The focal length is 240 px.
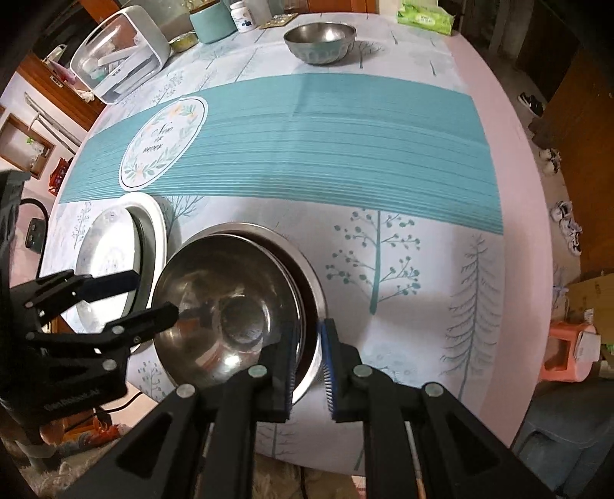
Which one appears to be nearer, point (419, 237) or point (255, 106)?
point (419, 237)

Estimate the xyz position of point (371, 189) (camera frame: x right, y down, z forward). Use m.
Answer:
(0.061, -0.072, 0.211)

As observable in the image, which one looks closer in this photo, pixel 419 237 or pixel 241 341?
pixel 241 341

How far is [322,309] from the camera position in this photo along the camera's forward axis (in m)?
0.13

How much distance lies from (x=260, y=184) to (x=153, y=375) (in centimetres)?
25.2

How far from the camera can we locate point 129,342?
9.4cm

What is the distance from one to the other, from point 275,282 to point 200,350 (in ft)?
0.25

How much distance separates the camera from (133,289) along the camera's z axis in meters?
0.16

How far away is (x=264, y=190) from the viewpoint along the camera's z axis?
9.07 inches

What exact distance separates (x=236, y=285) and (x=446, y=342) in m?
0.18

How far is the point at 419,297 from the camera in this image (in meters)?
0.18

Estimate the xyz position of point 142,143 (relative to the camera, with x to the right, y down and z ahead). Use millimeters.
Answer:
(-300, -220, 306)

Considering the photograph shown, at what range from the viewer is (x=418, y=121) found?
0.718 ft

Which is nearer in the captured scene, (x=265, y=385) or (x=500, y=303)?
(x=265, y=385)

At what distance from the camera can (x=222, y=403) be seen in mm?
59

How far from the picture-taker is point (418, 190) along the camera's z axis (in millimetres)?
202

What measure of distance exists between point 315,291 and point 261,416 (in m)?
0.08

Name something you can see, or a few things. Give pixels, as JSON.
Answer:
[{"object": "white bottle", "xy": [241, 17]}, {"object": "green tissue pack", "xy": [426, 17]}, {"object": "teal canister", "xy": [213, 23]}, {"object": "orange stool", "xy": [567, 349]}, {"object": "white box", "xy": [118, 53]}]
